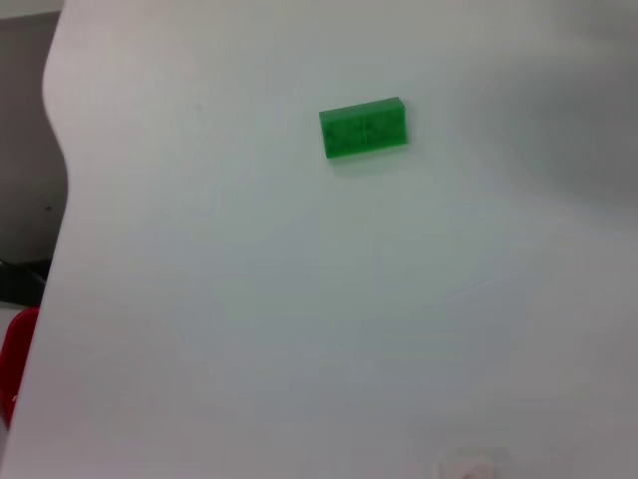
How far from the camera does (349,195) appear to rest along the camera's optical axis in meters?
0.224

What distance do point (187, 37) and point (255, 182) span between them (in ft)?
0.245

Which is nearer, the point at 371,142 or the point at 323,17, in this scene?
the point at 371,142

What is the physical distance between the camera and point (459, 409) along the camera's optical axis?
19.5 centimetres

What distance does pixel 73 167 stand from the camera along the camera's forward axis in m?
0.236

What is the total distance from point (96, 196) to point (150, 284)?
0.043m

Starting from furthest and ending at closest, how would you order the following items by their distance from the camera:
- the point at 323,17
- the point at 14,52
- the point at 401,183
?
the point at 14,52
the point at 323,17
the point at 401,183

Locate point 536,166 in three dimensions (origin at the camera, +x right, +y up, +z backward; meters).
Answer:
(0.078, 0.028, -0.225)

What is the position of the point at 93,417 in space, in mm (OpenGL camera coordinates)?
(-76, -58, -201)

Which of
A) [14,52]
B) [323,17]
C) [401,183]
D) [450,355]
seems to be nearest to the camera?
[450,355]

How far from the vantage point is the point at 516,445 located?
191 millimetres

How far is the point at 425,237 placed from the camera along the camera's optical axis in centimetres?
21.7

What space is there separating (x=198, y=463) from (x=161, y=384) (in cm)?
2.9

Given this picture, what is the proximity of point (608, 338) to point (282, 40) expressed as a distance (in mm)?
168

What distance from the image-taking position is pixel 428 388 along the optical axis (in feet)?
0.650

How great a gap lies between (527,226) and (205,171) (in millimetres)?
121

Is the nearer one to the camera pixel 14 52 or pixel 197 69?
pixel 197 69

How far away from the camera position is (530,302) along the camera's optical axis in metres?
0.207

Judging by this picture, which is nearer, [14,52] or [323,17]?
[323,17]

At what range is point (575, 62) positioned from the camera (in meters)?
0.241

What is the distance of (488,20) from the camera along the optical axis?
0.250 metres

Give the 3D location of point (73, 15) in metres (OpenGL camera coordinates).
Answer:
(-0.108, 0.097, -0.262)

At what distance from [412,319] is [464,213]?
0.045 m
